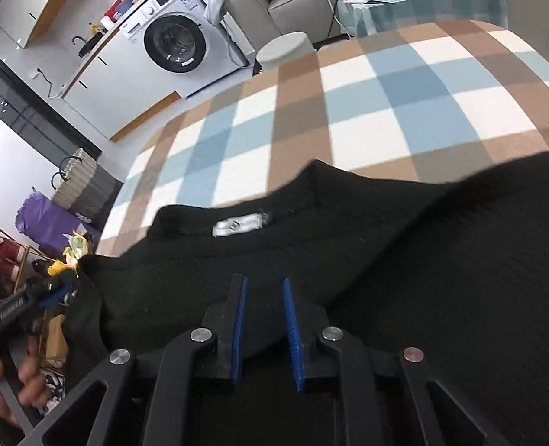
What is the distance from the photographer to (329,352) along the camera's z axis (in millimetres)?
71

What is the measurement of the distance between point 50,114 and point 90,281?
2680 millimetres

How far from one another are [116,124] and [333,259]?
293.8 centimetres

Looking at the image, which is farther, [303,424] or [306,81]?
[306,81]

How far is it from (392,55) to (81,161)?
5.368 ft

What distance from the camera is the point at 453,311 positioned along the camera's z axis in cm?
11.6

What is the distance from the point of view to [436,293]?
12.8cm

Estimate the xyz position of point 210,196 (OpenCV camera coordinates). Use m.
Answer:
(-0.073, -0.030, 0.295)

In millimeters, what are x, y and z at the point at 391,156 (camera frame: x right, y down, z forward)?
(100, -55, 205)

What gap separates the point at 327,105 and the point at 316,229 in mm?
166

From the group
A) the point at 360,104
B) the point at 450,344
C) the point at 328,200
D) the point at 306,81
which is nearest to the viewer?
the point at 450,344

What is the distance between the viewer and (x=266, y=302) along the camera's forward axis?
0.178m

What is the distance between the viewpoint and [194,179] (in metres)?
0.332

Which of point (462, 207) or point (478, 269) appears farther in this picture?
point (462, 207)

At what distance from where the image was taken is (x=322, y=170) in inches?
8.20

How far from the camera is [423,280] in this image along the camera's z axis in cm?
13.7

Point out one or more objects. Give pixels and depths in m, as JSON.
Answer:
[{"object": "front-loading washing machine", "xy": [174, 44], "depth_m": 1.638}, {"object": "grey sofa", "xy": [287, 3], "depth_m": 1.153}]

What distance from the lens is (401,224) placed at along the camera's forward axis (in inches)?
6.21
